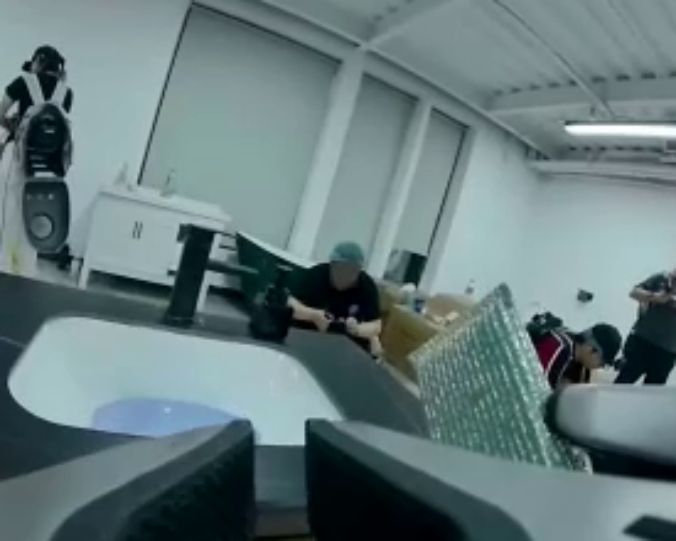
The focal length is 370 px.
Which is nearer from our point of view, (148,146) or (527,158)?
(148,146)

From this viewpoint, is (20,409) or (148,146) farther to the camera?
(148,146)

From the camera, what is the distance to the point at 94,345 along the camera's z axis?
517mm

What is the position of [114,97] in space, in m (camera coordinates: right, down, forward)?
(-1.821, -1.443, 2.528)

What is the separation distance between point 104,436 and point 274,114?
3.393m

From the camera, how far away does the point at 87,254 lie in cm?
228.8

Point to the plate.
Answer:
(161, 419)

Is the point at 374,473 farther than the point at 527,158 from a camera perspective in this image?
No

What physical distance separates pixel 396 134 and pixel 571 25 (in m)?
2.015

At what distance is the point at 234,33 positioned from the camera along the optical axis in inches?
114.41

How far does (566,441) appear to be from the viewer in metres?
0.150

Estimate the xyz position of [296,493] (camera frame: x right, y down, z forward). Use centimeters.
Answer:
(-3.6, 22.6, 34.7)

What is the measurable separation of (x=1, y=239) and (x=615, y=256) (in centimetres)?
572.2

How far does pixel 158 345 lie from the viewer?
22.84 inches

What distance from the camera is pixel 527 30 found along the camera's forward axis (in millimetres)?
2239

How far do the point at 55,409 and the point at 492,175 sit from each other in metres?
4.945

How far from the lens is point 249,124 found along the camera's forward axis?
318.0 cm

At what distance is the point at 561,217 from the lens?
456.9cm
